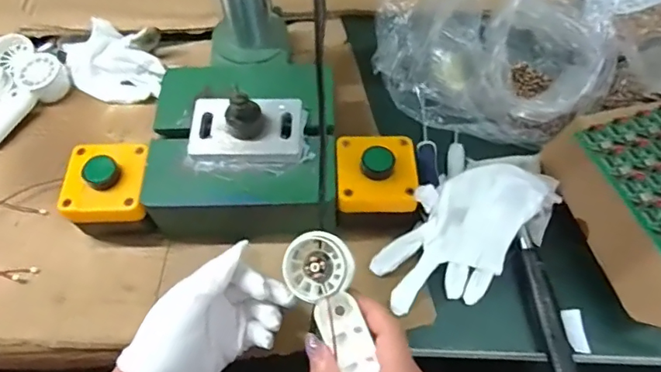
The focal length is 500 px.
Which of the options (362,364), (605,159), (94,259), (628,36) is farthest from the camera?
(628,36)

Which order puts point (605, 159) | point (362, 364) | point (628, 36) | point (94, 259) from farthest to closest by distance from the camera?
point (628, 36) > point (94, 259) > point (605, 159) > point (362, 364)

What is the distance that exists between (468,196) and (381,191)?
7.5 centimetres

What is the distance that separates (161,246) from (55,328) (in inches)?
4.24

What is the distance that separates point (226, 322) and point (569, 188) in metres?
0.314

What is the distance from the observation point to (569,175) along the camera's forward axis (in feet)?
1.455

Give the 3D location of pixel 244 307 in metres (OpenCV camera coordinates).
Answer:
(-0.070, 0.099, 0.409)

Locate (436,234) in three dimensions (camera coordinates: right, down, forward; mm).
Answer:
(91, 41, 429)

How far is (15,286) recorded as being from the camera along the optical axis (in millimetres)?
438

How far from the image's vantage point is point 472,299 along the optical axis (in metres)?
0.425

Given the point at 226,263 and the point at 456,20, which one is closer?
the point at 226,263

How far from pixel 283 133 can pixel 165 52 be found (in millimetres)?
229

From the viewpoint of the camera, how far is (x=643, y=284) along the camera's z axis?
1.247 feet

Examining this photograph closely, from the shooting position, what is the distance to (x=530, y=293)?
420mm

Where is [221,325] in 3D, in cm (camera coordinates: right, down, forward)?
(-8.4, 10.7, 38.5)

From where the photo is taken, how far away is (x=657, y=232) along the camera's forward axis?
0.372m

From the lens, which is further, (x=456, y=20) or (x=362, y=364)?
(x=456, y=20)

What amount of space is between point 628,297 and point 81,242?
1.521 ft

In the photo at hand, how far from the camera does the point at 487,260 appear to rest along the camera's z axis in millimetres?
424

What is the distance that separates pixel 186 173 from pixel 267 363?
6.89 inches

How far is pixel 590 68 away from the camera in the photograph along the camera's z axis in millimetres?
447

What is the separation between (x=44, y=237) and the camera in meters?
0.464

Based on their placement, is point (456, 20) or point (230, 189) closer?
point (230, 189)
